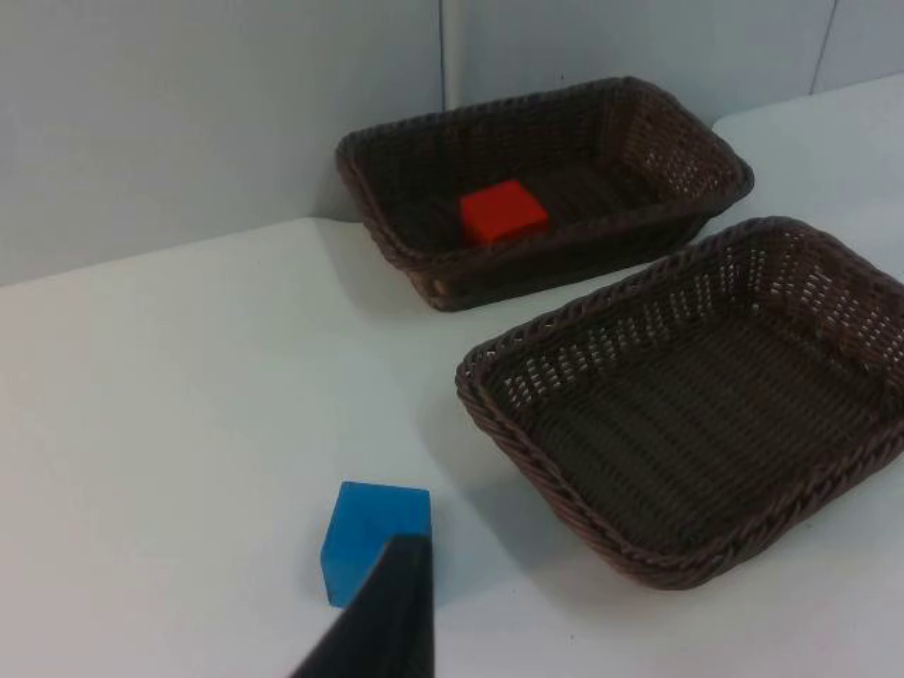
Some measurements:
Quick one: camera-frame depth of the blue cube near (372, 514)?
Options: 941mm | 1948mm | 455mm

455mm

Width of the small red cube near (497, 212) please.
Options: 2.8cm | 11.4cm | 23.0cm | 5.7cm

5.7cm

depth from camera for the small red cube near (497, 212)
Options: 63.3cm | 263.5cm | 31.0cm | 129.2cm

63.3cm

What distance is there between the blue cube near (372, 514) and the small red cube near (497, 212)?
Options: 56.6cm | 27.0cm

27.0cm

